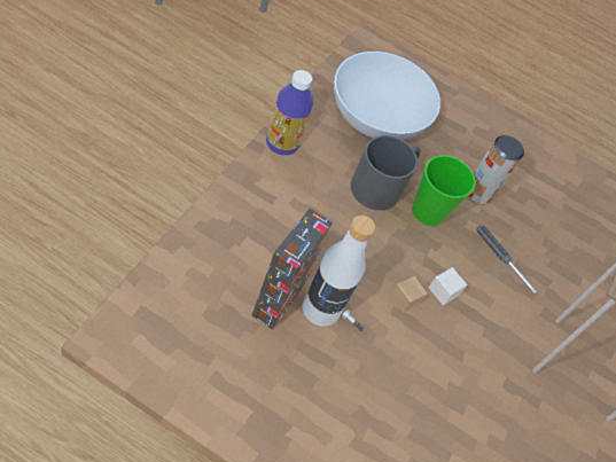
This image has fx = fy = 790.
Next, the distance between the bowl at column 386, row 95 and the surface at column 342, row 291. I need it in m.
roughly 0.52 m
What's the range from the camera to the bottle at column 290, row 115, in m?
roughly 1.27 m
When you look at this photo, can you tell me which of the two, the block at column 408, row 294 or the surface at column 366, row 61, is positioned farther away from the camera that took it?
the surface at column 366, row 61
